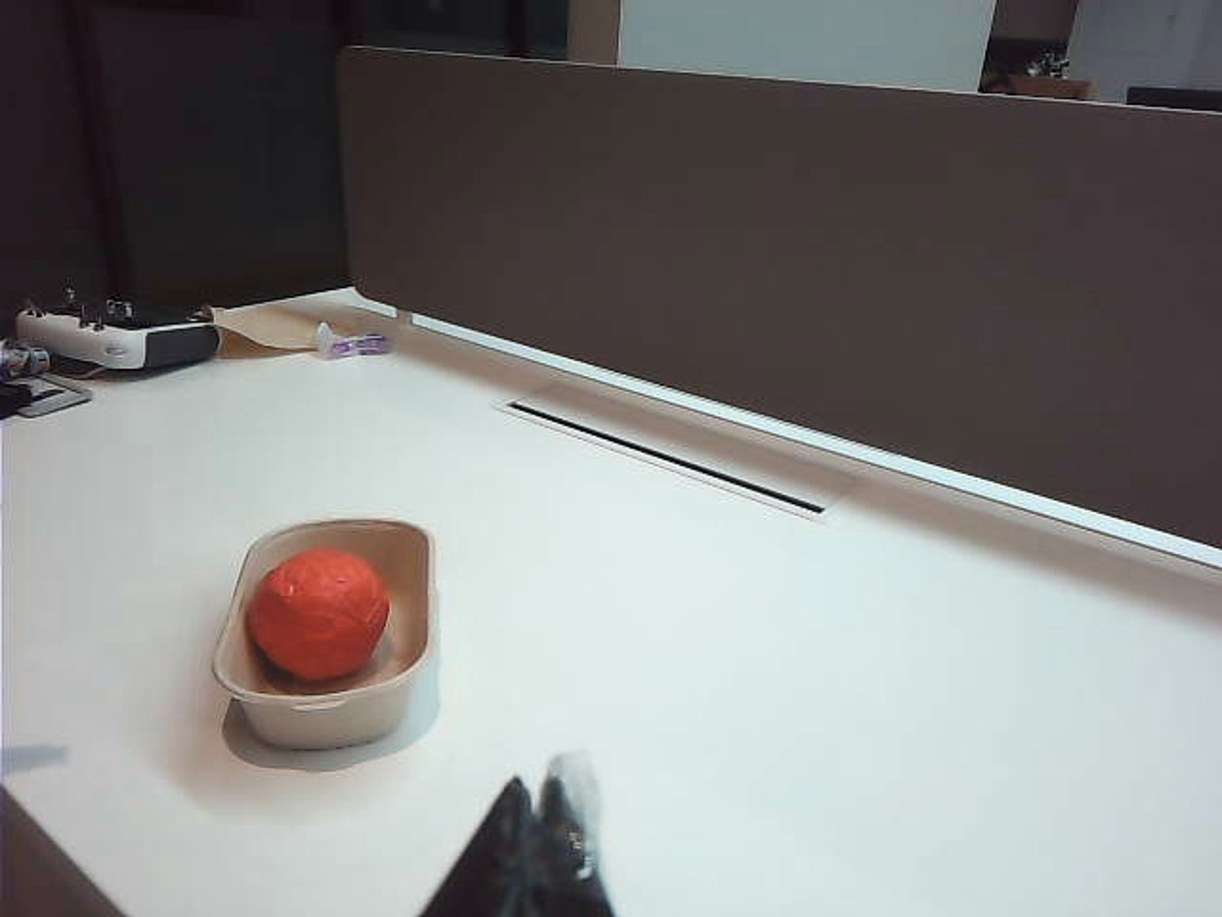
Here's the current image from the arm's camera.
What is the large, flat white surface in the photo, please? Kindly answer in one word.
Table
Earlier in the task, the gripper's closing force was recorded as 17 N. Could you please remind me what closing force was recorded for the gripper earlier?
It was 17 N.
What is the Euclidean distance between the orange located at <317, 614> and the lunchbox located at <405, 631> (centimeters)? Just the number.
8.5
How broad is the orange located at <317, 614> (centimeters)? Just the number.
7.5
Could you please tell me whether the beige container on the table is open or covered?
The beige container is open, with no lid on it.
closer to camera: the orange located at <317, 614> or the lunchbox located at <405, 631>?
orange
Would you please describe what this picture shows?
A white table with a brown divider behind it holds a beige container with a round reddish-orange object inside, with a few other items at the far left and dark gripper tips at the bottom edge.
